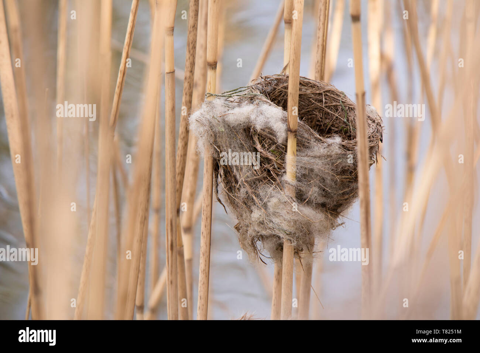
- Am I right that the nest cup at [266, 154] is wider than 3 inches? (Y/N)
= Y.
